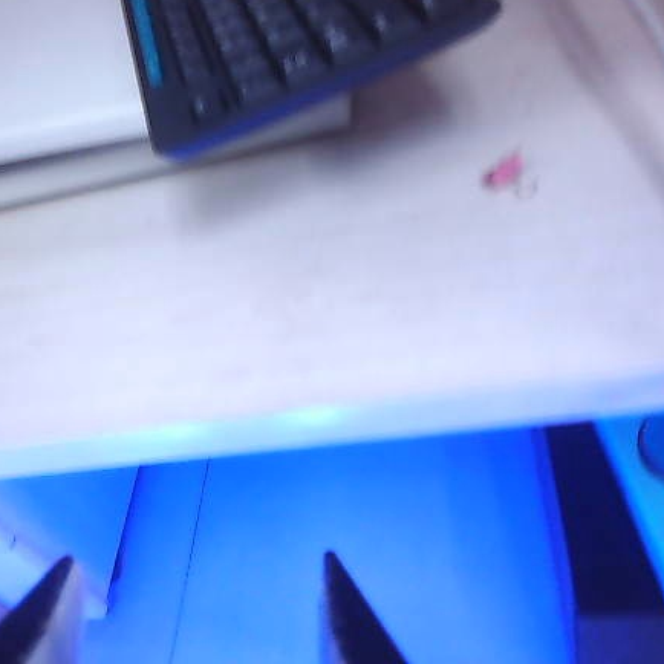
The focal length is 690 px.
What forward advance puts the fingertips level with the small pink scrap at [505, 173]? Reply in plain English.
22.4 centimeters ahead.
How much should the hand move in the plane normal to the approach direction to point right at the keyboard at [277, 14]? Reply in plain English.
In gripper coordinates, pointing the fingers straight at the keyboard at [277, 14] calls for a shift of 0.7 centimeters to the right and 2.8 centimeters up.
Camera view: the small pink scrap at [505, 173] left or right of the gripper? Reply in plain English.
right
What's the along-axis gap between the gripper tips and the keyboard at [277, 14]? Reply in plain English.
25.5 centimeters.
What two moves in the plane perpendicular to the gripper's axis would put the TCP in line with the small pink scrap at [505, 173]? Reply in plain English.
Go 10.6 centimeters to the right and 3.1 centimeters down.
